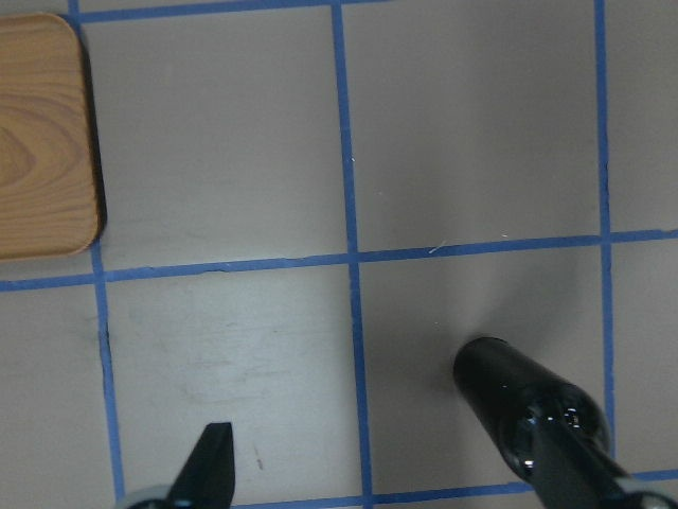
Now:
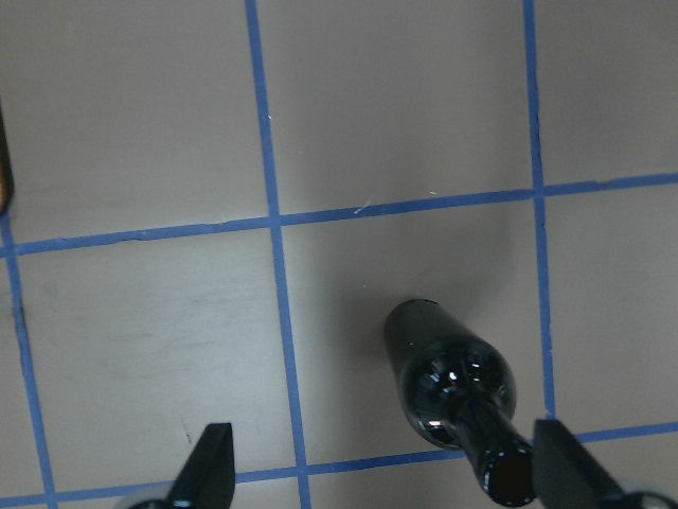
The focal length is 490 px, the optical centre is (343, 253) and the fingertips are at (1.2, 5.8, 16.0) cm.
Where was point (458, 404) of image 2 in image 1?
[559, 446]
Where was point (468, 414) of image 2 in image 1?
[571, 456]
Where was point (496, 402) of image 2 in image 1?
[597, 443]
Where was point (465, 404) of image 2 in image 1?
[567, 446]
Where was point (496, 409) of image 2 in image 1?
[600, 450]
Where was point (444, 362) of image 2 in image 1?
[541, 406]
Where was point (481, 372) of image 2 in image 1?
[578, 416]
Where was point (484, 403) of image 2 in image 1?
[587, 445]
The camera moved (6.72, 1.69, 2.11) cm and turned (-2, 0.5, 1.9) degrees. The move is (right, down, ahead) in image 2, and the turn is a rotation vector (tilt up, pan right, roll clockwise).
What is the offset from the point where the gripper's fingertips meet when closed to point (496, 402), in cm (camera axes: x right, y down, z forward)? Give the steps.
In image 1: (597, 443)
Lens distortion: small
Without the rotation = (597, 443) rotated by (2, -0.5, -1.9) degrees = (594, 415)
Shift in x = 594 − 496 = 98 px
Pixels from centre = 594 − 343 = 251 px
Depth = (focal length × move right − pixels from centre × move ahead) ÷ shift = (490 × 6.72 − 251 × 2.11) ÷ 98 = (3292.8 − 529.61) ÷ 98 = 2763.19 ÷ 98 = 28.2 cm
Right of the camera = (x − centre x) × depth ÷ focal length = (496 − 343) × 28.2 ÷ 490 = 8.8 cm
Down from the camera = (y − centre y) × depth ÷ focal length = (402 − 253) × 28.2 ÷ 490 = 8.6 cm
Offset = (right, down, depth) − fingertips = (8.8, 8.6, 28.2) − (1.2, 5.8, 16.0) = (7.6, 2.8, 12.2) cm
Between the fingers? no
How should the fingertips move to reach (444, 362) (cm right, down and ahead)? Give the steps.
In image 1: (541, 406)
Lens distortion: small
Without the rotation = (541, 406) rotated by (2, -0.5, -1.9) degrees = (539, 380)
Shift in x = 539 − 444 = 95 px
Pixels from centre = 539 − 343 = 196 px
Depth = (focal length × move right − pixels from centre × move ahead) ÷ shift = (490 × 6.72 − 196 × 2.11) ÷ 95 = (3292.8 − 413.56) ÷ 95 = 2879.24 ÷ 95 = 30.3 cm
Right of the camera = (x − centre x) × depth ÷ focal length = (444 − 343) × 30.3 ÷ 490 = 6.2 cm
Down from the camera = (y − centre y) × depth ÷ focal length = (362 − 253) × 30.3 ÷ 490 = 6.7 cm
Offset = (right, down, depth) − fingertips = (6.2, 6.7, 30.3) − (1.2, 5.8, 16.0) = (5.0, 0.9, 14.3) cm
Between the fingers? no
